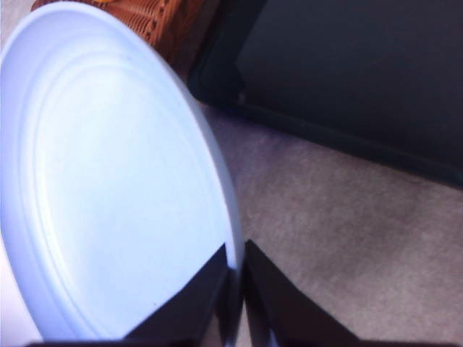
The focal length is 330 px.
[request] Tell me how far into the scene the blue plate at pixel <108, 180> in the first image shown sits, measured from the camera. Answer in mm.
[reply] 167
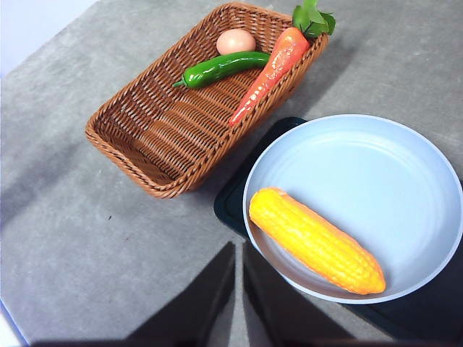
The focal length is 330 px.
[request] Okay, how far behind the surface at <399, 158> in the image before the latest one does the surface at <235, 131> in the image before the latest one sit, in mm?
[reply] 64
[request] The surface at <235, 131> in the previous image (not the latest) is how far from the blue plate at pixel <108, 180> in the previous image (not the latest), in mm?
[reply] 138
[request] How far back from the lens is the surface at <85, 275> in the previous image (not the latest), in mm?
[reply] 186
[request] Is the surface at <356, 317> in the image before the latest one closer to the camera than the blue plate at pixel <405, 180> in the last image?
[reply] Yes.
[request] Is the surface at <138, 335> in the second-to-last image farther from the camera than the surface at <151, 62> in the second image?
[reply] No.
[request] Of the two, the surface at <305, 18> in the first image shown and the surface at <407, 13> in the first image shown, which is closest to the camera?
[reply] surface at <407, 13> in the first image shown
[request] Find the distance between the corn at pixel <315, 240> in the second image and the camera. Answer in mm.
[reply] 279
